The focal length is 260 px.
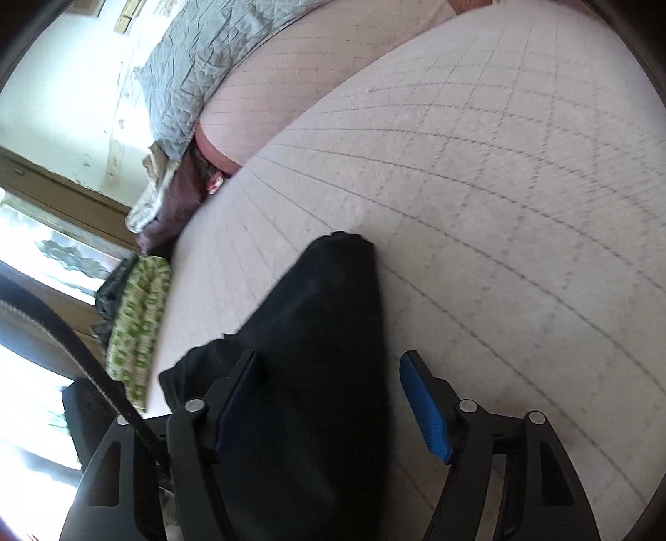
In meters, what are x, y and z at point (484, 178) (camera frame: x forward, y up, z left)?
(0.115, 0.058, -0.086)

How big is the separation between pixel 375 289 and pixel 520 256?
0.261 feet

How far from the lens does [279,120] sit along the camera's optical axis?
18.22 inches

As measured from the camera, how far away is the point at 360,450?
9.8 cm

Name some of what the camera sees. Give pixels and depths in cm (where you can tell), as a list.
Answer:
- green patterned cloth [137,325]: 58.0 cm
- grey quilted blanket [195,71]
- pants [316,354]: 11.8 cm

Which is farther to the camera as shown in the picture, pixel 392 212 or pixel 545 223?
pixel 392 212

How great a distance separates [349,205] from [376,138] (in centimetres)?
7.4

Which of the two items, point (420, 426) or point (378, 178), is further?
point (378, 178)

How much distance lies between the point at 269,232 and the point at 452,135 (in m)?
0.209

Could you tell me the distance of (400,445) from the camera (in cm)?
10.2

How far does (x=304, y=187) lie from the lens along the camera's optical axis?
0.846 ft

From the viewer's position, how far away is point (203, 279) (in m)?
0.409

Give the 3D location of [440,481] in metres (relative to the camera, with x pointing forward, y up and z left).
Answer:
(0.080, -0.087, -0.049)

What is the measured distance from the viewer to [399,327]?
0.420ft

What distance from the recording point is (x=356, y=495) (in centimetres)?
8.7

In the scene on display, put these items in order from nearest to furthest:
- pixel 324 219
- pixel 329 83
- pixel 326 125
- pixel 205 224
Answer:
pixel 324 219 < pixel 326 125 < pixel 329 83 < pixel 205 224

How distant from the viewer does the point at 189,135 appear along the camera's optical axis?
54.8 cm

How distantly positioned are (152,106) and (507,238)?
2.724 feet
